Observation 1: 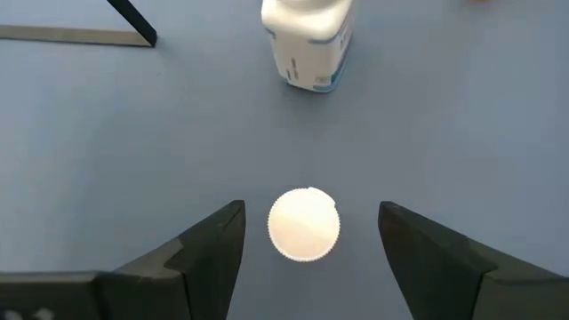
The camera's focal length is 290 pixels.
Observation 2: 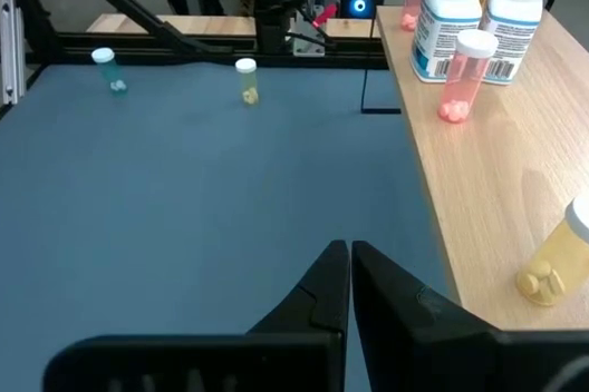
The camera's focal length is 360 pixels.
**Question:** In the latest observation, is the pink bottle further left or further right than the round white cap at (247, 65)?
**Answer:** Right.

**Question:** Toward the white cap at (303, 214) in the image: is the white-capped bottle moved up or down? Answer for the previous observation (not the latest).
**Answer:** Down.

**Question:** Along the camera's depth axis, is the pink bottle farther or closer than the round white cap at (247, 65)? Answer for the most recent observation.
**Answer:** Closer.

